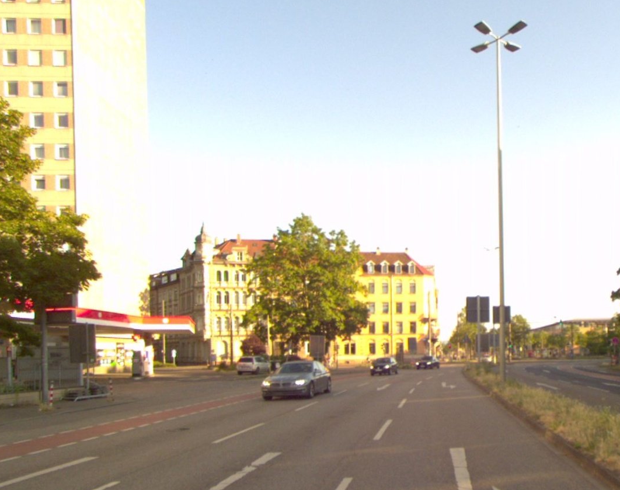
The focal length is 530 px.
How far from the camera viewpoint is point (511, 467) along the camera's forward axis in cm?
671

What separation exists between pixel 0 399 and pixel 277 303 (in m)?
39.0

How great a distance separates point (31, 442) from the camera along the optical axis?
12.9 m

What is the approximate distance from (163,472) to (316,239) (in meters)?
52.8

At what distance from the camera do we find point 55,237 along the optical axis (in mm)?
21191

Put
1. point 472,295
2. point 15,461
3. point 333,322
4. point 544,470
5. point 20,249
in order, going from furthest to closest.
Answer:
point 333,322 > point 472,295 > point 20,249 > point 15,461 > point 544,470

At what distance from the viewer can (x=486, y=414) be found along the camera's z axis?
12.6 meters

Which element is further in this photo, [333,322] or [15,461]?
[333,322]

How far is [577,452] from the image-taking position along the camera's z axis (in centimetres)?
664

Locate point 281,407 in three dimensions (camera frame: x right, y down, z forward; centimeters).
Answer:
(-86, 537, 1764)

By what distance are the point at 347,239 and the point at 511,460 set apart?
52563mm

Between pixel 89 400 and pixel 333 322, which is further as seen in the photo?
pixel 333 322

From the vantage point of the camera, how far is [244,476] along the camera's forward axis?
7417 millimetres

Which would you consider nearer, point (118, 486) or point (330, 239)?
point (118, 486)

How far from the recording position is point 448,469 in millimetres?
6884

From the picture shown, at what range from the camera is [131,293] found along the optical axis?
61.2 m

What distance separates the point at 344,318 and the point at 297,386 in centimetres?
3525

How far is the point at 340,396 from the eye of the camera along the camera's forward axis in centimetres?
2098

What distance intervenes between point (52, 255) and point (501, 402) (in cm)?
1663

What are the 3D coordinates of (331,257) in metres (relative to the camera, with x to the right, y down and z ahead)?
(2.76, 1.30, 55.79)

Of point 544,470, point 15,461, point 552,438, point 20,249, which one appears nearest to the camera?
point 544,470

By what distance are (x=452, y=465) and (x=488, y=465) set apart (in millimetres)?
537

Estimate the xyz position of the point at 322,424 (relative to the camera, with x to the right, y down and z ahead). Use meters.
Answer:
(0.34, 4.30, 12.58)
